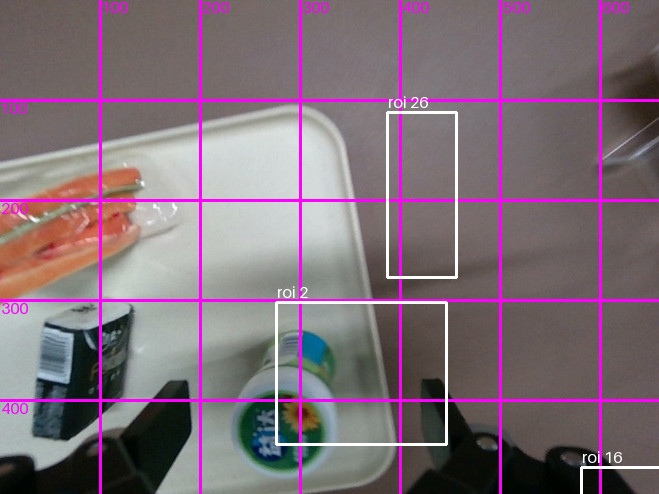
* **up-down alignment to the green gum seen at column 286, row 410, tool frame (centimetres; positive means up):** -3.5
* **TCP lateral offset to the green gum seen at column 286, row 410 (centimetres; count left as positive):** +1.4
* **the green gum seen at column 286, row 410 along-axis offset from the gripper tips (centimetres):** 4.0
